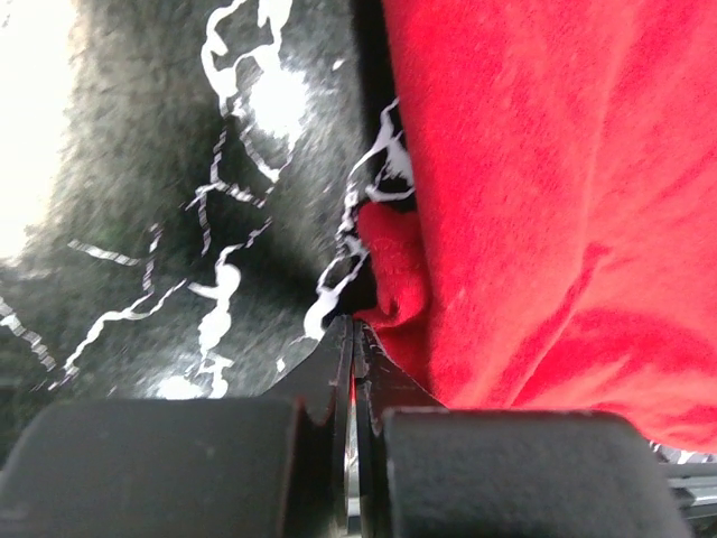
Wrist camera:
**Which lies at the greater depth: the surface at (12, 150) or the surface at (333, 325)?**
The surface at (333, 325)

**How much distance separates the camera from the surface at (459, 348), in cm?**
14.1 cm

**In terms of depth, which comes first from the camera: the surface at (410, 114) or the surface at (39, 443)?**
The surface at (39, 443)

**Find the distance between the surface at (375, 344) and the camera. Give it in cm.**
12.6 cm

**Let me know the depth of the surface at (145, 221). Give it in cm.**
11.3 cm

